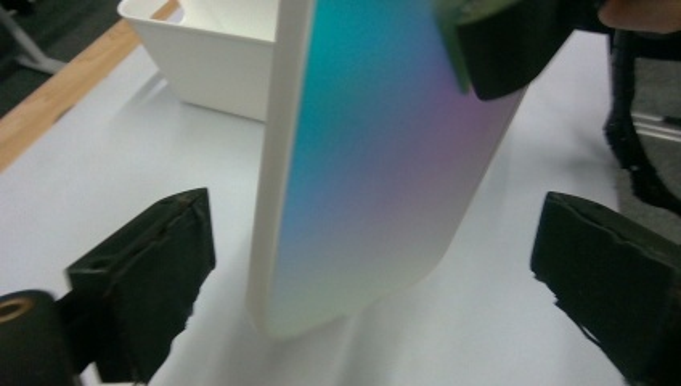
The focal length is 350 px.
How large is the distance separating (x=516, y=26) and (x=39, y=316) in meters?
0.091

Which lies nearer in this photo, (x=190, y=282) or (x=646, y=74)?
(x=190, y=282)

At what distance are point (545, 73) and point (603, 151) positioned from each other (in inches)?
3.98

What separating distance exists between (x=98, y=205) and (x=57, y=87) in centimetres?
22.9

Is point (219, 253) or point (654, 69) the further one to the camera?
point (654, 69)

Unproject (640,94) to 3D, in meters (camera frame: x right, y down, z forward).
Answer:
(0.978, -0.325, 1.131)

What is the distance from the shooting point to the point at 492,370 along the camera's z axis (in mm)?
202

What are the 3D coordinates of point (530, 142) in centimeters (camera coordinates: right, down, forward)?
(16.0, -4.3, 29.3)

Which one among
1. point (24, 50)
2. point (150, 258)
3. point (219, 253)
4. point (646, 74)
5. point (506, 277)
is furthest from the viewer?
point (24, 50)

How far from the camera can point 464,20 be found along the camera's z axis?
2.52 inches

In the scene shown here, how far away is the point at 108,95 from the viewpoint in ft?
1.185

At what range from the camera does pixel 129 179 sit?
298 millimetres

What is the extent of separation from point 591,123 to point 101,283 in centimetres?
36.3

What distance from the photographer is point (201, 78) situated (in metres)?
0.295

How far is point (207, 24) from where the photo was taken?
354 millimetres

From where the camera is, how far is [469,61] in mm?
69

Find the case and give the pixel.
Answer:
[378,161]

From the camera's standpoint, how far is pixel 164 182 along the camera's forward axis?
11.57 inches
